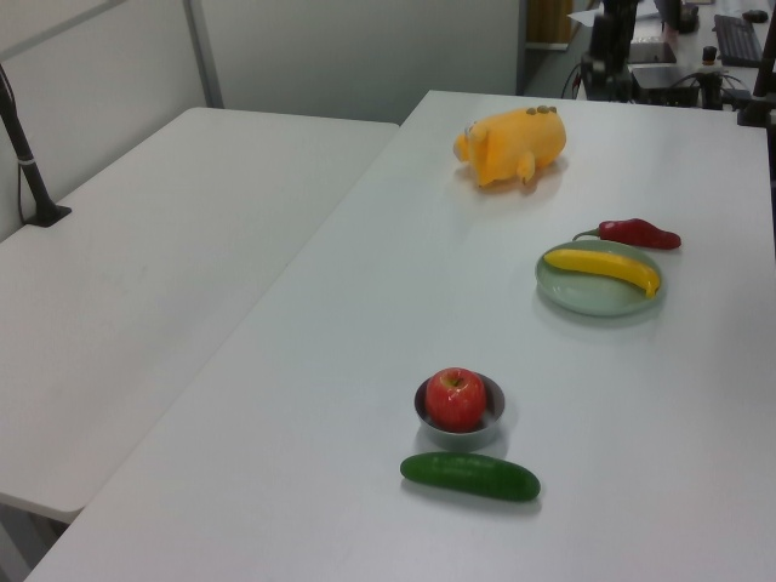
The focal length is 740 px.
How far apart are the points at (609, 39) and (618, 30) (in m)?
0.051
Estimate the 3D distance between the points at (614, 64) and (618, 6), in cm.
12.8
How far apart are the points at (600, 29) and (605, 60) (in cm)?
4.2
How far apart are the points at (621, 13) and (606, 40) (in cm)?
4.8
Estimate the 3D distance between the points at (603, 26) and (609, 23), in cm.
0.9
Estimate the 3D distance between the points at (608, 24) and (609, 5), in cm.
2.6
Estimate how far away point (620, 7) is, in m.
1.050
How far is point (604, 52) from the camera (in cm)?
105.3
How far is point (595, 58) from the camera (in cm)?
108.7
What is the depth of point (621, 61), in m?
1.158
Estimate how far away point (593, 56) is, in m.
1.062
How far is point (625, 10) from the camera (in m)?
1.052
